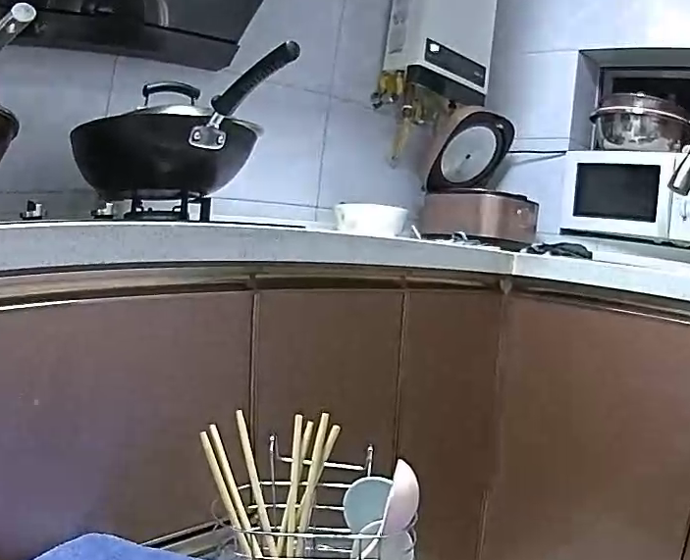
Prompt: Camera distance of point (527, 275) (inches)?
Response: 44.9 inches.

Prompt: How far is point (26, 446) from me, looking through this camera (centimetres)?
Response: 56.4 centimetres.

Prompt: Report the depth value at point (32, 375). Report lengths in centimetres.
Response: 57.0 centimetres.

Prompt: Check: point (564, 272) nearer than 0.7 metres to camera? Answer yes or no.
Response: No.

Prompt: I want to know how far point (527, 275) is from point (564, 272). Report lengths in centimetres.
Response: 8.0 centimetres.

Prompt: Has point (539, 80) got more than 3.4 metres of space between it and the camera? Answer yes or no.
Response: No.

